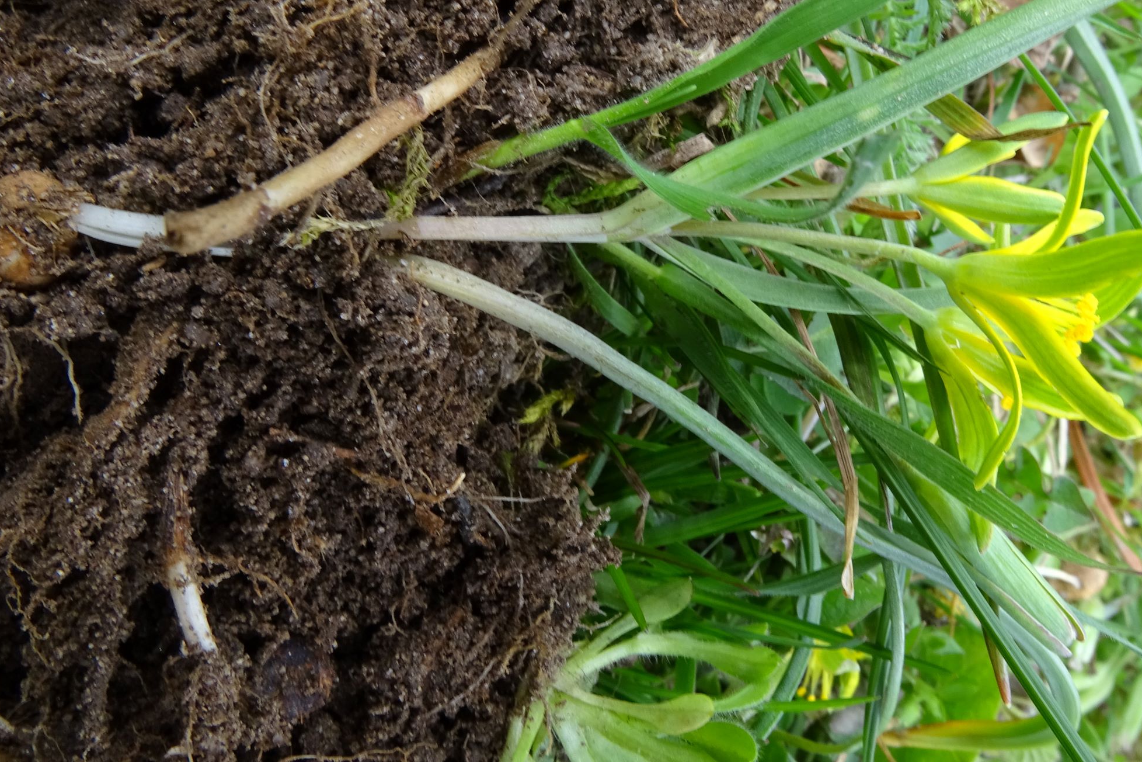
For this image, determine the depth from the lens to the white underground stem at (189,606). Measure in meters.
Depth: 0.071m.

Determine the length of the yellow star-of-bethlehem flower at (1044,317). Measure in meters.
Around 0.027m long.

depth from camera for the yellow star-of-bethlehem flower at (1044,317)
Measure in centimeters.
Close to 6.7cm.

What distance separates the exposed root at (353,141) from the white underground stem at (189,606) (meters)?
0.038m or so.

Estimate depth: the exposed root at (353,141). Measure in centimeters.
6.8cm.

